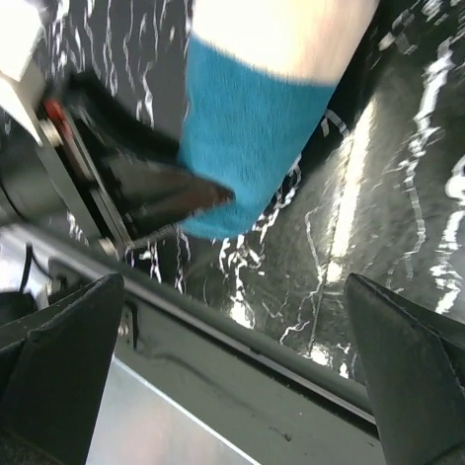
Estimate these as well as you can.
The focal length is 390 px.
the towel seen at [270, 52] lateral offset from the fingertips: Right by 0.018 m
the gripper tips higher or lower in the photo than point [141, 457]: Higher
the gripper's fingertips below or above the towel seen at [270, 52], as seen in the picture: Below
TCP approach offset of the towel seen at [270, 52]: 0.111 m
